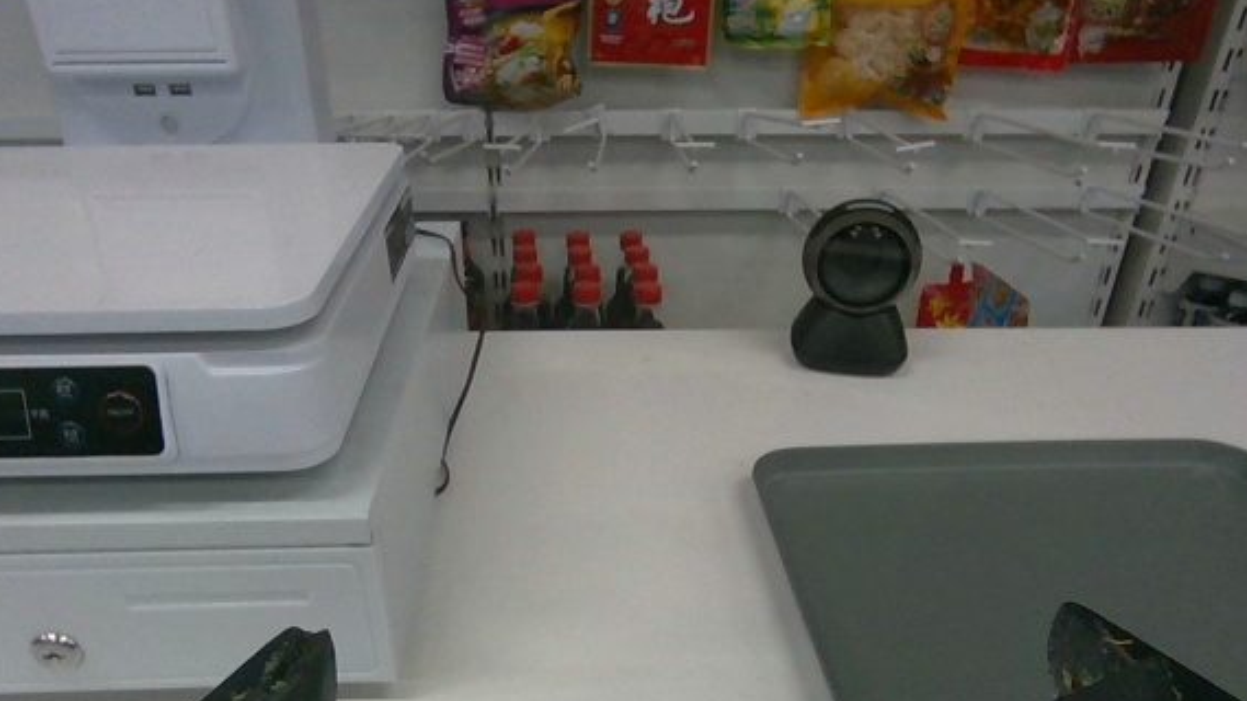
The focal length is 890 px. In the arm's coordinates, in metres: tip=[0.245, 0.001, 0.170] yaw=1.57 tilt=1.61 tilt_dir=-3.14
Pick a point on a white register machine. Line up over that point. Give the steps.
White register machine: pixel (174, 364)
Going straight down, the gripper lands: below the picture
Offset right in the picture ≈ -0.165 m
Offset up in the picture ≈ 0.228 m
Picture right, in the arm's axes = (cos(yaw), sin(yaw)) = (cos(1.57), sin(1.57)) = (0.001, 1.000)
Picture up, in the arm's axes = (-sin(yaw), cos(yaw)) = (-1.000, 0.001)
Move = offset right · picture right + offset up · picture up = -0.165 · (0.001, 1.000) + 0.228 · (-1.000, 0.001) = (-0.228, -0.165) m
New position = tip + move = (0.245, 0.001) + (-0.228, -0.165) = (0.017, -0.164) m
Distance to move = √((-0.228)² + (-0.165)²) = 0.281 m
Lined up to begin with (within 0.02 m)? 0.281 ≥ 0.02, so no
